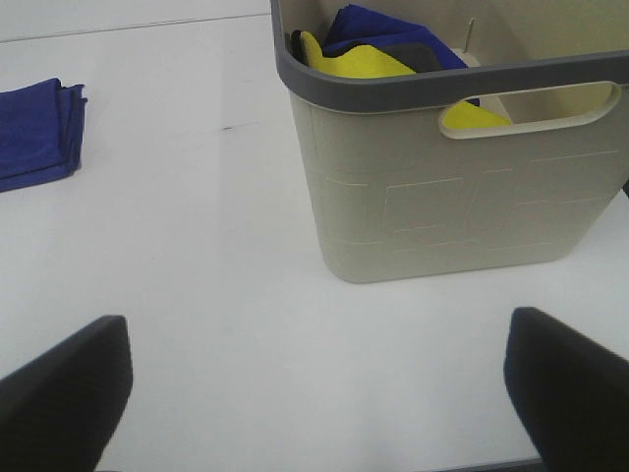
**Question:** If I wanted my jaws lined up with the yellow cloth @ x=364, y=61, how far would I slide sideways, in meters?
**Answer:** About 0.059 m to the right, I think.

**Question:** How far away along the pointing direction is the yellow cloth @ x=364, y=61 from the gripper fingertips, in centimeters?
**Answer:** 42.0 cm ahead.

